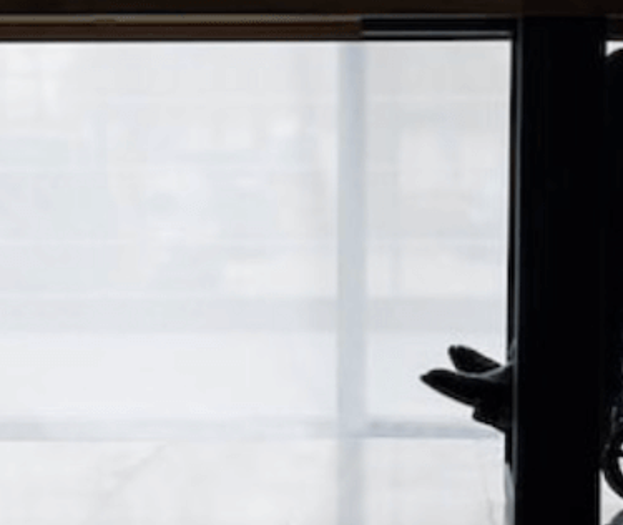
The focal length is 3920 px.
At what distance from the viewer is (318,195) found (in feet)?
24.8

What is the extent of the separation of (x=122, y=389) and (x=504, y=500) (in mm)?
2422

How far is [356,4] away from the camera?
426cm

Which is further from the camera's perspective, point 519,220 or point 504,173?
point 504,173

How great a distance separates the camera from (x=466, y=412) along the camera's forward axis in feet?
25.0

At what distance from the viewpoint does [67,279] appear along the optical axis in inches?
301

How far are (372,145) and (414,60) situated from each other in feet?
0.60

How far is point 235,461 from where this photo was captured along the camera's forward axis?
6.32 metres

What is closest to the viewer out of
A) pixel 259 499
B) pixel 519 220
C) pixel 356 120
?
pixel 519 220

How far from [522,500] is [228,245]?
10.5 feet

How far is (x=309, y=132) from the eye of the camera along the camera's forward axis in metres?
7.54

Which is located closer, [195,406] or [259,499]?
[259,499]

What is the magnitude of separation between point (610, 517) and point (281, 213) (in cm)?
254

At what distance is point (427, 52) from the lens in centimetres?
756

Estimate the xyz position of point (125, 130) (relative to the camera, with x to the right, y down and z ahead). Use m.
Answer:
(-0.36, -0.26, 7.61)

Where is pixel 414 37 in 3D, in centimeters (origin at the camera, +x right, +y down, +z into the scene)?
(15, -32, 560)

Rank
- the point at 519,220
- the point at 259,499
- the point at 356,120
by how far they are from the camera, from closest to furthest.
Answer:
the point at 519,220, the point at 259,499, the point at 356,120

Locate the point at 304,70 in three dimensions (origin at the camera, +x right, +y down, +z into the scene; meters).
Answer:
(-0.01, -0.37, 7.51)

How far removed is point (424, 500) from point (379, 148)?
2.14 metres

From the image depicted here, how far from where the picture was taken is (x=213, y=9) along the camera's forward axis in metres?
4.25

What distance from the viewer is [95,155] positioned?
7.61 m

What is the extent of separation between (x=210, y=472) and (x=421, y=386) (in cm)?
159

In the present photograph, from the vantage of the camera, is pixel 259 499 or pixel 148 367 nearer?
pixel 259 499
